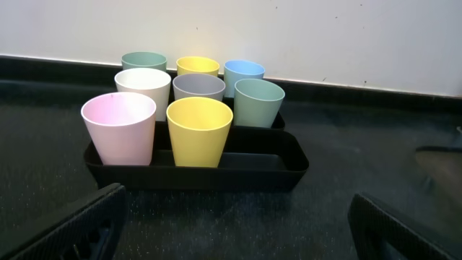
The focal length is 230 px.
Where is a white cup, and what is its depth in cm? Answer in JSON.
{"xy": [146, 81], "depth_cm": 35.5}
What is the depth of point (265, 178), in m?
0.285
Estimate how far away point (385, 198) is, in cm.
32.0
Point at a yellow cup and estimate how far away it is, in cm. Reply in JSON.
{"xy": [199, 115], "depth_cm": 31.1}
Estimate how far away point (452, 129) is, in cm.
53.6
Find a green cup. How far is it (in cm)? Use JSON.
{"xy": [262, 108], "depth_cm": 34.2}
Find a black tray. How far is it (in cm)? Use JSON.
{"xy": [263, 162], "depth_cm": 35.0}
